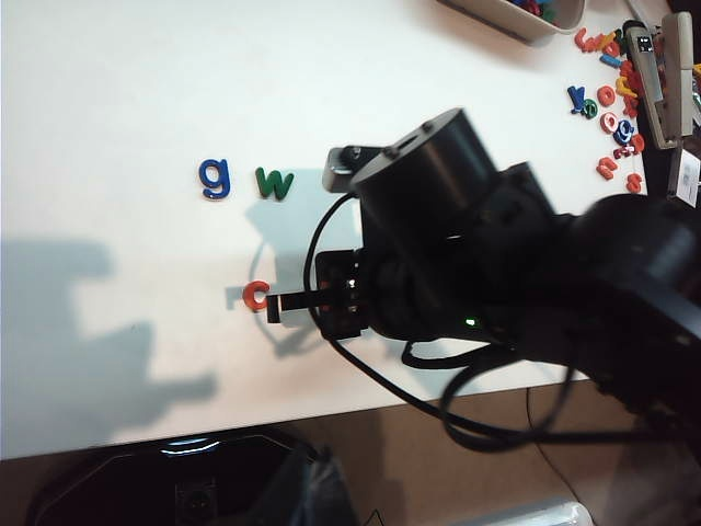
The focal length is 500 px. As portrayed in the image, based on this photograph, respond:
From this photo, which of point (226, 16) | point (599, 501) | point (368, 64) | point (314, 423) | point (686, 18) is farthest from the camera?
point (599, 501)

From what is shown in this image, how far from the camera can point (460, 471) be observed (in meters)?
1.18

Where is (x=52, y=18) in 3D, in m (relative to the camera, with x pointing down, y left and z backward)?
(-0.186, 0.232, -0.374)

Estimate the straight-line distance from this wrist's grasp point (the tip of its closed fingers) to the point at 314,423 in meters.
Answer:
0.99

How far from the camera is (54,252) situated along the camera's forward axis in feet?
1.17

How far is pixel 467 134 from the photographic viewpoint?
20.9 cm

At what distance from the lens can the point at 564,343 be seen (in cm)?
18.2

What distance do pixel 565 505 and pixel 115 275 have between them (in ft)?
1.57

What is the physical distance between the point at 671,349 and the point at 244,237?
324mm

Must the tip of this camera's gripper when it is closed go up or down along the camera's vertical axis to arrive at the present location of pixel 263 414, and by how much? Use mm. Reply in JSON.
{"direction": "down", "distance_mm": 83}

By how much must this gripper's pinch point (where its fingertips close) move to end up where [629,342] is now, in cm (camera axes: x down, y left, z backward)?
(-1.2, -9.8, -7.0)

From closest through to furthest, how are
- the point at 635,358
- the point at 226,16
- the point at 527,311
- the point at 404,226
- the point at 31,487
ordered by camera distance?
the point at 635,358
the point at 527,311
the point at 404,226
the point at 226,16
the point at 31,487

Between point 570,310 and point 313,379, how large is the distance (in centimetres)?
28.3

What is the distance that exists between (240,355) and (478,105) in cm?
35.3

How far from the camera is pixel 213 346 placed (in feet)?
1.29

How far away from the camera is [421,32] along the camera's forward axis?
0.51m

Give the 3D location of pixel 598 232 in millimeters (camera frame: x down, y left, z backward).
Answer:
(-11, -87, -182)

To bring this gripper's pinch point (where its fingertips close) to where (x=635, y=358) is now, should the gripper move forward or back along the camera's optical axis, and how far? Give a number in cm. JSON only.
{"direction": "forward", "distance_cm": 7.1}

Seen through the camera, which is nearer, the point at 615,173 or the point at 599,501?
the point at 615,173

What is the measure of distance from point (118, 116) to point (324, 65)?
7.30 inches

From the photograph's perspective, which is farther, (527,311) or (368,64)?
(368,64)

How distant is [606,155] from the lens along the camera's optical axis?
1.971ft

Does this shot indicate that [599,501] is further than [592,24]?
Yes

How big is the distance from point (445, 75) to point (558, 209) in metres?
0.19

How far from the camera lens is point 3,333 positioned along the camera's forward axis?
0.34m

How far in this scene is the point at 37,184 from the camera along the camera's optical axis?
0.36 m

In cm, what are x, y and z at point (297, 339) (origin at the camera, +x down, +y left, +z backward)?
(6.3, 5.3, -42.0)
